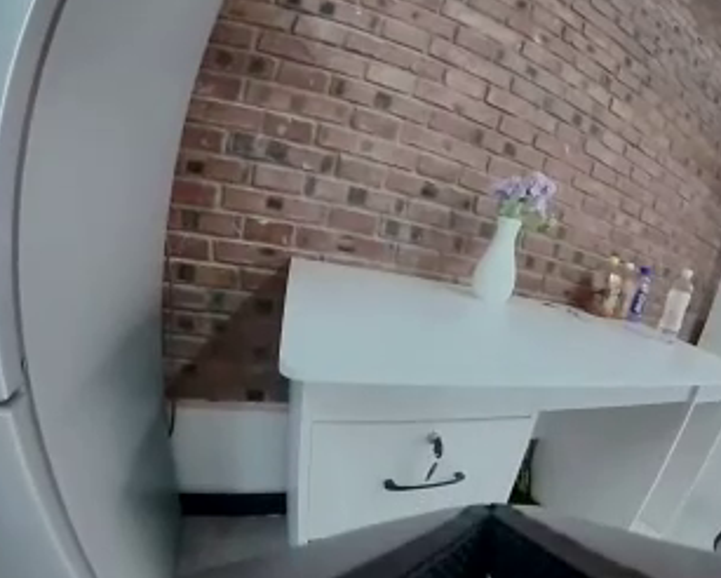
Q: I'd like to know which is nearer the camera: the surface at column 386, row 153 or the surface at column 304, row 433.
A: surface at column 304, row 433
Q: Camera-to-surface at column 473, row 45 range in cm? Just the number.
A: 82.3
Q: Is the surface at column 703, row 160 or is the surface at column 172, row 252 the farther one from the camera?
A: surface at column 703, row 160
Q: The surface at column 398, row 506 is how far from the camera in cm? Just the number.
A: 42.8
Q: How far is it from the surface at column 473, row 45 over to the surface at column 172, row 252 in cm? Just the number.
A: 87.4
